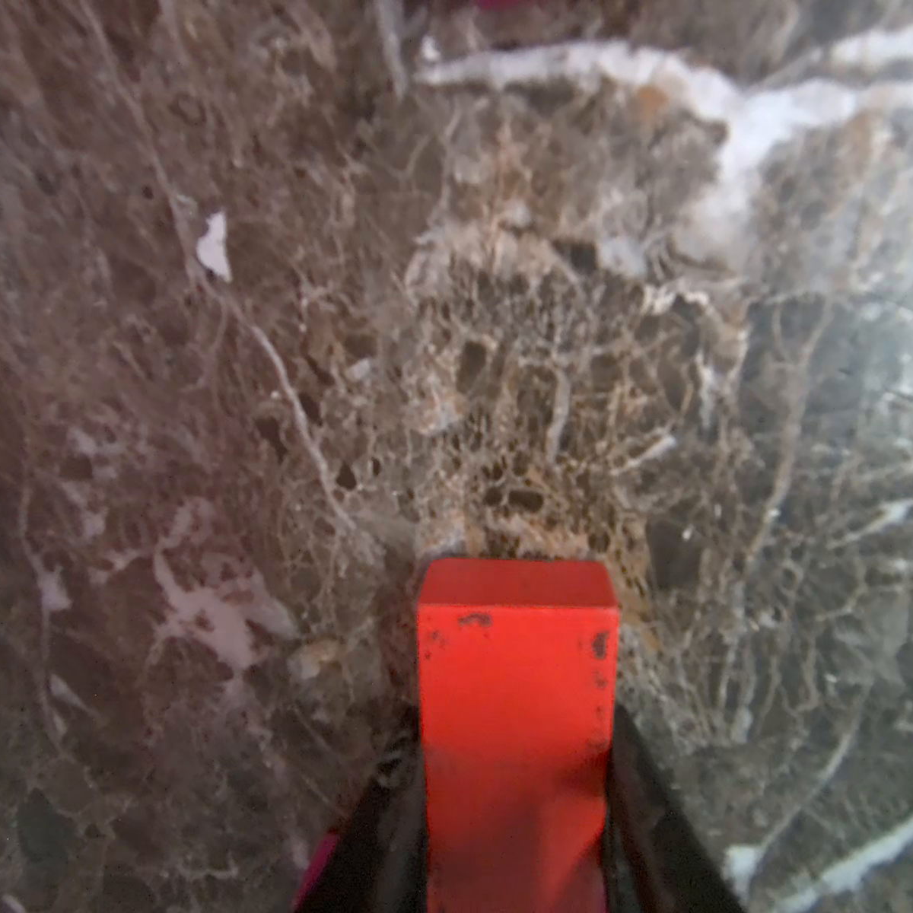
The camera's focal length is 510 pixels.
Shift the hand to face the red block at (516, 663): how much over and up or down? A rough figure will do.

Left: 0 millimeters, up: 25 millimeters.

